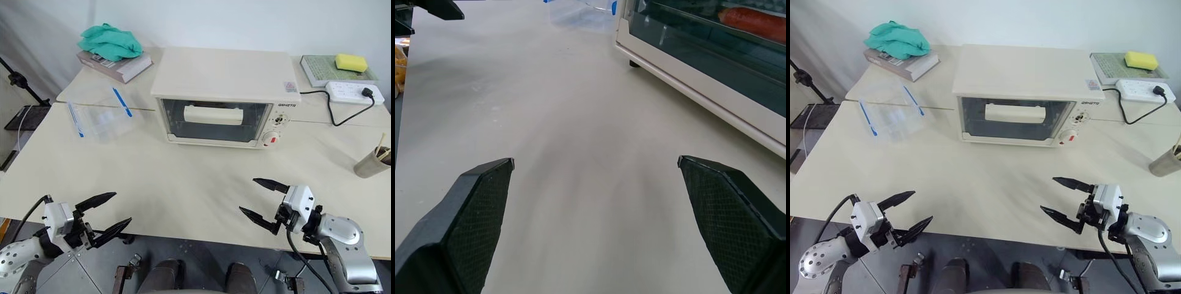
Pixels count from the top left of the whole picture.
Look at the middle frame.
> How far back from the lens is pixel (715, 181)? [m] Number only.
0.076
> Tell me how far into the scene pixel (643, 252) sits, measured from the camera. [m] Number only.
0.138
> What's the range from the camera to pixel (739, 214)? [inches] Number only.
2.6
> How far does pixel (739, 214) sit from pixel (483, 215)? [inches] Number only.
2.9
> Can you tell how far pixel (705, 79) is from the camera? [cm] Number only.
21.7
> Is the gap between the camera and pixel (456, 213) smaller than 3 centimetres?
no
